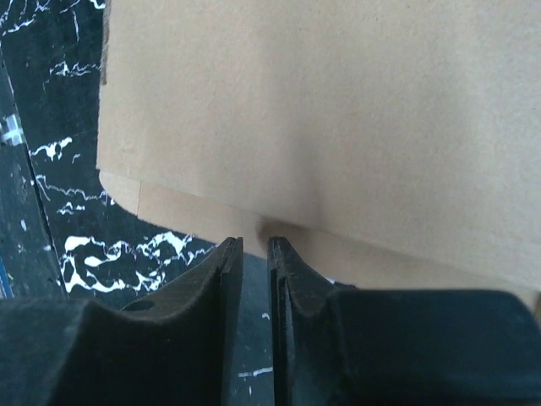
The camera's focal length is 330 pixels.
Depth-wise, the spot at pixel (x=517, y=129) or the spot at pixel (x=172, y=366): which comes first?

the spot at pixel (x=172, y=366)

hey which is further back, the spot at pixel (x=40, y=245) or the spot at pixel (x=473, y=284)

the spot at pixel (x=40, y=245)

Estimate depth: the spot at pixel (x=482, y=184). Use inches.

roughly 4.0 inches

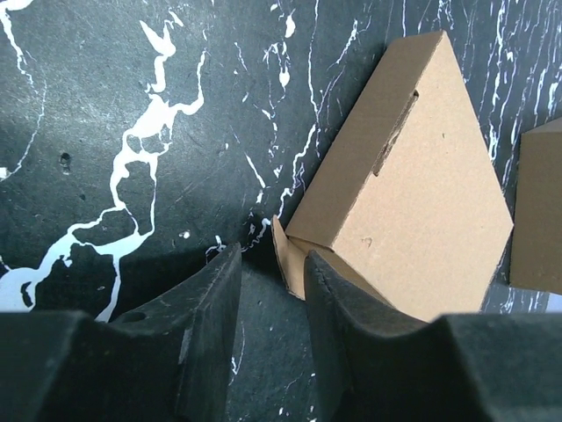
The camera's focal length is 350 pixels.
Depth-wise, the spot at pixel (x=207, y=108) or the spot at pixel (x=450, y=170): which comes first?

the spot at pixel (x=207, y=108)

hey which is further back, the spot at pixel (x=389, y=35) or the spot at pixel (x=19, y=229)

the spot at pixel (x=389, y=35)

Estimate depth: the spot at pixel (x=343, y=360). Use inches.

roughly 2.3 inches

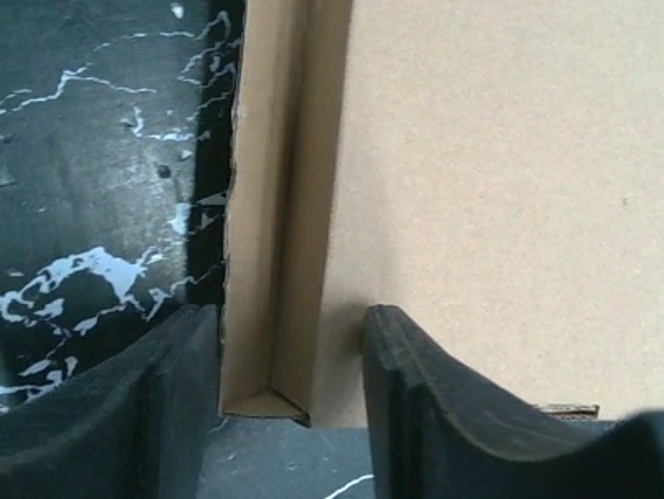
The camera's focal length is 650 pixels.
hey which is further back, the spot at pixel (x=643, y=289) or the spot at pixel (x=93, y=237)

the spot at pixel (x=643, y=289)

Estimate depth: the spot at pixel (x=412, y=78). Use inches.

roughly 6.0 inches

